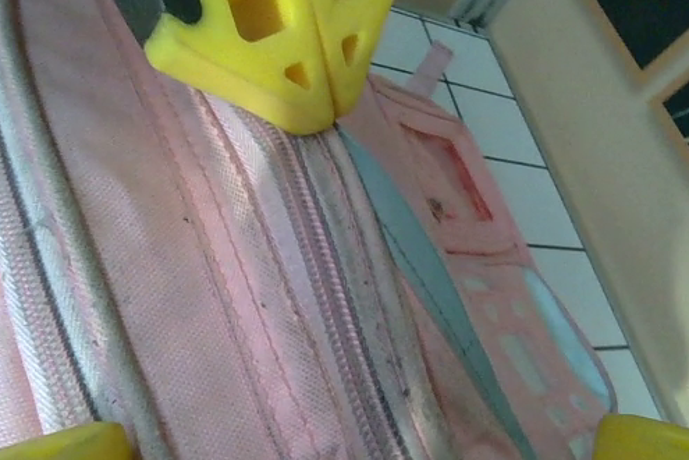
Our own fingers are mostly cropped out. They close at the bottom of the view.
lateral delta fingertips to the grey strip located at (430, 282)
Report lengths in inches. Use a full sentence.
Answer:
The lateral offset of the grey strip located at (430, 282) from the gripper fingertips is 0.7 in right.
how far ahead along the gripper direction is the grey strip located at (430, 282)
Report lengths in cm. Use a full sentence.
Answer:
For the fingertips to be even with the grey strip located at (430, 282), the arm must advance 4.1 cm.
